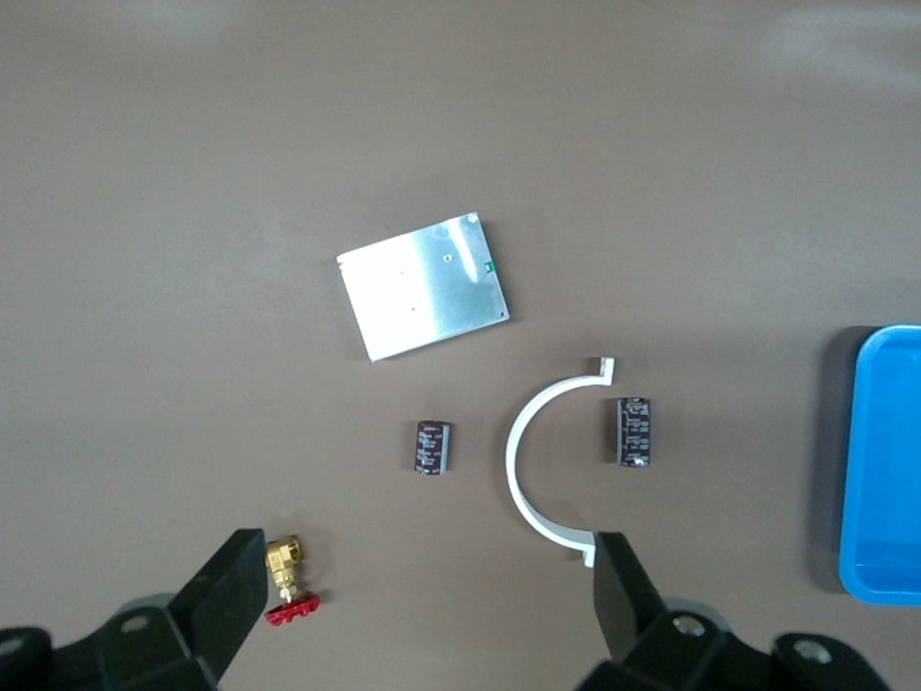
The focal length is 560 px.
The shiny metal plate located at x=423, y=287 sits 351 millimetres from the gripper's fingertips.
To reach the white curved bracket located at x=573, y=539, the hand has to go right.
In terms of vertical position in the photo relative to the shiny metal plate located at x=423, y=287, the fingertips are further down.
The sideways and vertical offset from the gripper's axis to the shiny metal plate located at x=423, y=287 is 27 millimetres left and 90 millimetres up.
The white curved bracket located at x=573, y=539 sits 529 millimetres from the camera.
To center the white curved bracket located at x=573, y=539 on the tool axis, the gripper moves 113 millimetres right and 148 millimetres down.
